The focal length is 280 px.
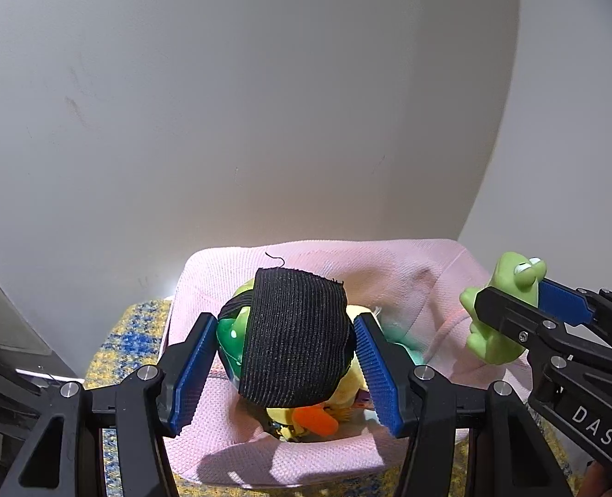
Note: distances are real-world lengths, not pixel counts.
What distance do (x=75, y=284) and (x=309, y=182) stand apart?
1.406 feet

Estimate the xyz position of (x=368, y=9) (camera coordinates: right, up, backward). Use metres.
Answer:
(0.073, 0.254, -0.217)

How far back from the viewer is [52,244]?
308 millimetres

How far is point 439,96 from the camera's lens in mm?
301

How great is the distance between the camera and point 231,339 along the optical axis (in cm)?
10.2

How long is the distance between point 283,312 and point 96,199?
0.339 meters

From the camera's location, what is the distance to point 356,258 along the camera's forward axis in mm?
274

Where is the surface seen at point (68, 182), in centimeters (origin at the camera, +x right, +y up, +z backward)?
(-30.6, 8.6, -26.3)

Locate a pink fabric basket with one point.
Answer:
(242,463)

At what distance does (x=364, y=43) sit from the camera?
0.803 ft

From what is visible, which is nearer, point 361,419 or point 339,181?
point 361,419

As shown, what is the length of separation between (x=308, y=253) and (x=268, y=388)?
18.4 cm

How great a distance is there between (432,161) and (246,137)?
262 mm

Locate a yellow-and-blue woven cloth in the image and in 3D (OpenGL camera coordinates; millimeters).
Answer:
(126, 339), at (-249, -129, -324)

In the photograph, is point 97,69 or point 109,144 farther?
point 109,144

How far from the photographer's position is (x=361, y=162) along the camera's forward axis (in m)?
0.348

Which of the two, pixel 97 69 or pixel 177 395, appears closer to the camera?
pixel 177 395

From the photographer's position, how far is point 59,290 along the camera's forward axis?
14.44 inches

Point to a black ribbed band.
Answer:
(292, 339)

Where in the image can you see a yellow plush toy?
(348,389)

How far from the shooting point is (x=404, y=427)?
0.195 feet
